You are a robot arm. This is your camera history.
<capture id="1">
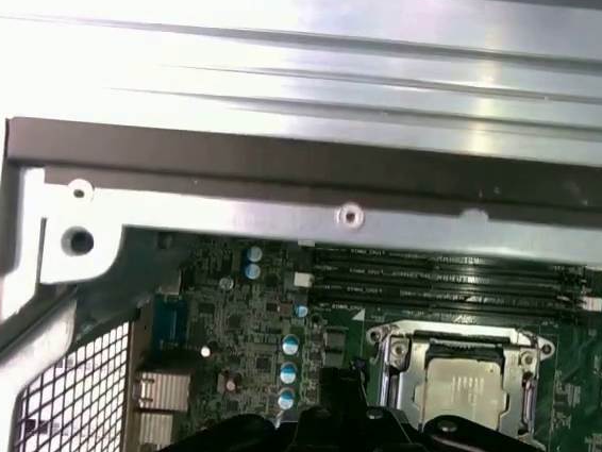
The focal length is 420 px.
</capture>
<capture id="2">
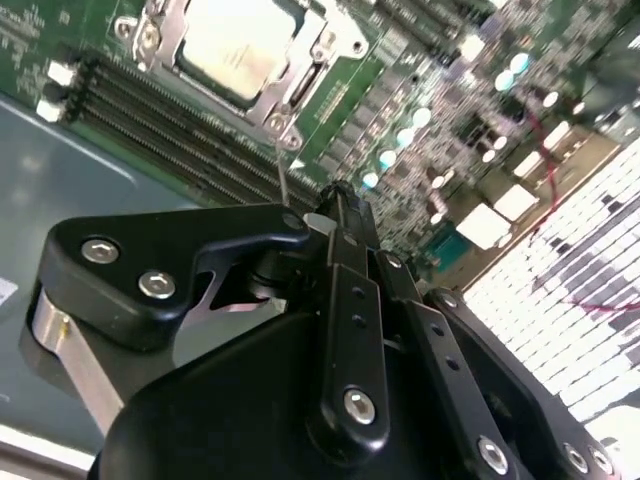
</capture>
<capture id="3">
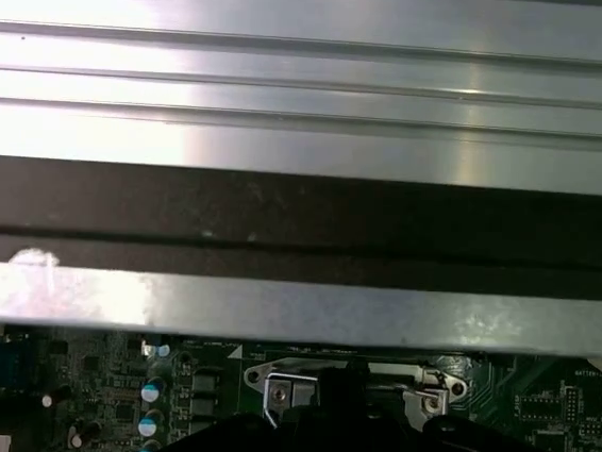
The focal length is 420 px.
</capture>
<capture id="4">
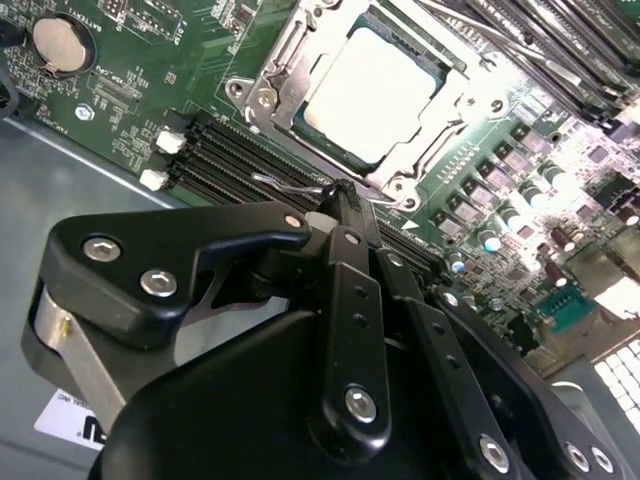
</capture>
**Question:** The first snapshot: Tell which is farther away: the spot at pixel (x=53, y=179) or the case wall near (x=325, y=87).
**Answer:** The case wall near (x=325, y=87) is the more distant one.

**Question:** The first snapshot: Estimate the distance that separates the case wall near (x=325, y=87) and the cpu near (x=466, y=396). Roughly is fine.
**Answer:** Roughly 19 centimetres.

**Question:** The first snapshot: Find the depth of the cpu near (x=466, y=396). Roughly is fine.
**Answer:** Roughly 22 centimetres.

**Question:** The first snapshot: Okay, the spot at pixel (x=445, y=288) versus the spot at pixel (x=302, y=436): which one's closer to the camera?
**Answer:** That would be the spot at pixel (x=302, y=436).

